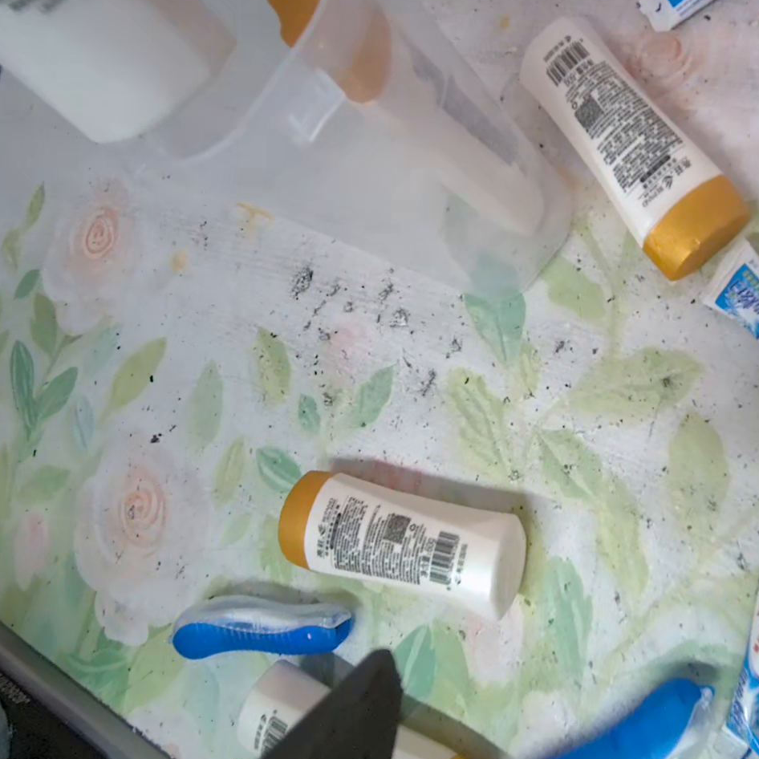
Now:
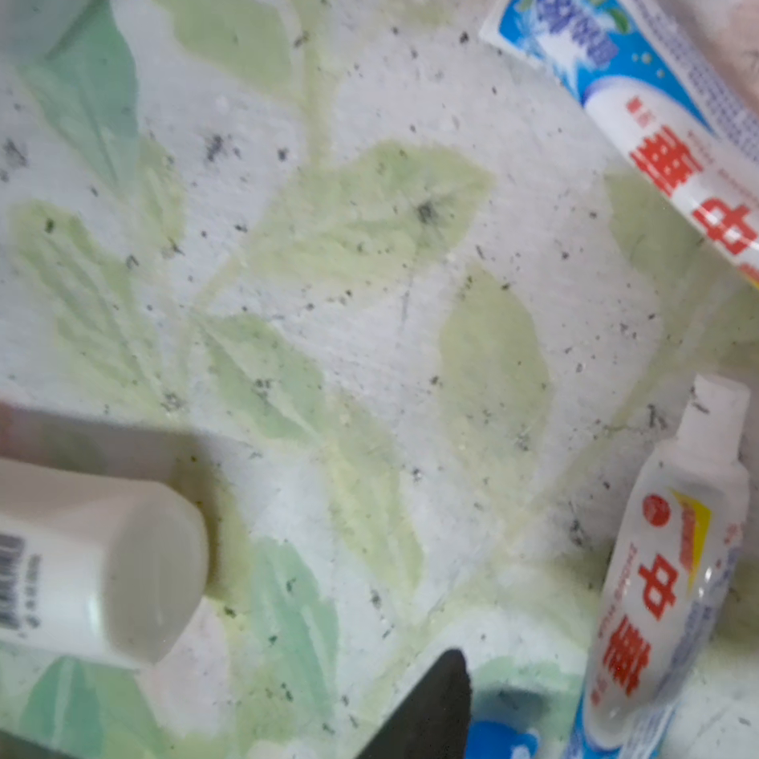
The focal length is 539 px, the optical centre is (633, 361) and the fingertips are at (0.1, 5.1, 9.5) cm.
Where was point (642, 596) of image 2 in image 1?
out of view
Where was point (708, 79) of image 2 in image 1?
out of view
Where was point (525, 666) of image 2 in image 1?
[705, 646]
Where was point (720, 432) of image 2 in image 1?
out of view
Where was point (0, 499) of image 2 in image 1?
[442, 516]
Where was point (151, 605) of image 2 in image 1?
[506, 585]
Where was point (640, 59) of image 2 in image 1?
out of view
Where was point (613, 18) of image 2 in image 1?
out of view
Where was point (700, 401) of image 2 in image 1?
out of view
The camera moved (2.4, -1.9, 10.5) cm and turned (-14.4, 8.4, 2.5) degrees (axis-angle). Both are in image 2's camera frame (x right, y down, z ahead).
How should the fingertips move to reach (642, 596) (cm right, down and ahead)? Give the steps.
In image 1: out of view, so can't triangulate
Estimated depth ≈ 10.6 cm
Right of the camera ≈ 0.2 cm
Down from the camera ≈ 4.3 cm
From the fingertips = (right, down, depth) - fingertips = (0.2, 4.3, 10.6) - (0.1, 5.1, 9.5) = (0.1, -0.8, 1.1) cm
Would the fingertips close on that exact spot? maybe
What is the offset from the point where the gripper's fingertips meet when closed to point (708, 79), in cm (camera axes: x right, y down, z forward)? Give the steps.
In image 1: out of view, so can't triangulate
Estimated depth ≈ 9.4 cm
Right of the camera ≈ 1.3 cm
Down from the camera ≈ -4.6 cm
From the fingertips = (right, down, depth) - fingertips = (1.3, -4.6, 9.4) - (0.1, 5.1, 9.5) = (1.2, -9.7, -0.1) cm
Would the fingertips close on that exact spot? no
